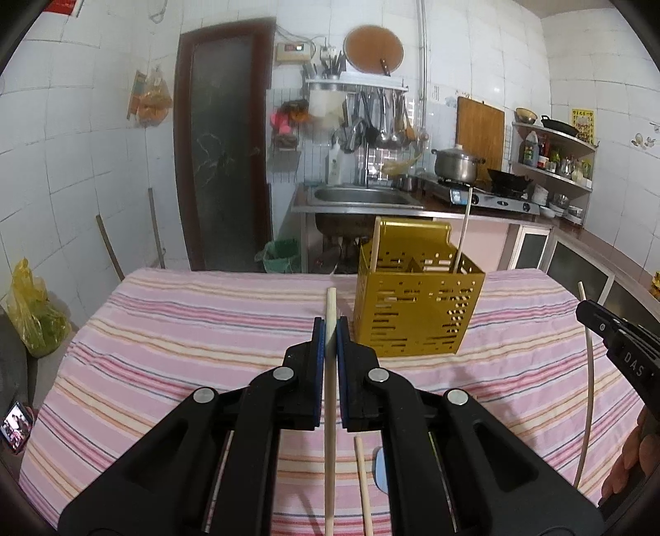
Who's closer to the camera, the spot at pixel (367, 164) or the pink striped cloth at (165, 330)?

pink striped cloth at (165, 330)

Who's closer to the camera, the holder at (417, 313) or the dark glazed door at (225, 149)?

holder

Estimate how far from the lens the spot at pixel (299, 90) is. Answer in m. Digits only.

1.239

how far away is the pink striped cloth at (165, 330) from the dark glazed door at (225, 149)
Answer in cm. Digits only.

139.8

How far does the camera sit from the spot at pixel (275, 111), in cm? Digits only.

128.9

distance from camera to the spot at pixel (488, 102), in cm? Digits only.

129.0

